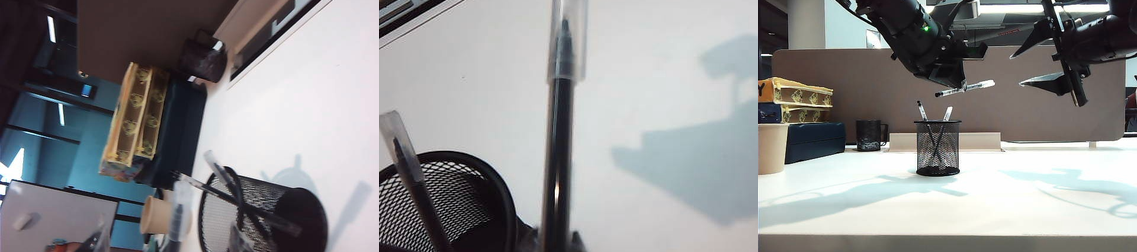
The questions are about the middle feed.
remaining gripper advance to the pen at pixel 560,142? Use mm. About 25 mm.
